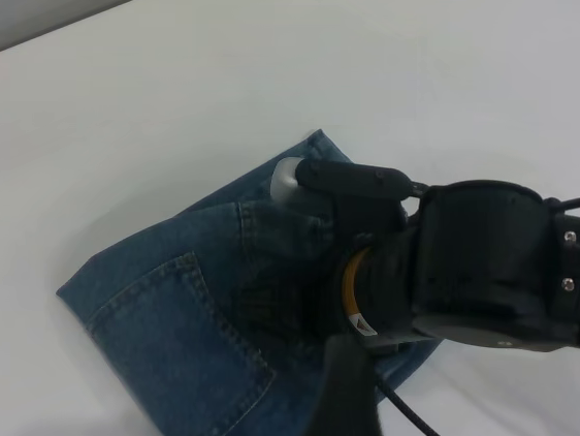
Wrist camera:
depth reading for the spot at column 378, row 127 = 508mm
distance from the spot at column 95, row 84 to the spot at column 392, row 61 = 241mm
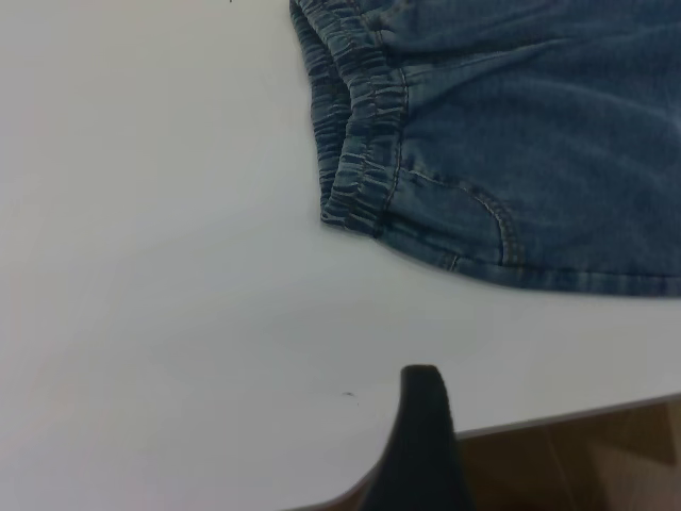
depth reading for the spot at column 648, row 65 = 484mm
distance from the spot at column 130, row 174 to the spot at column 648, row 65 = 395mm
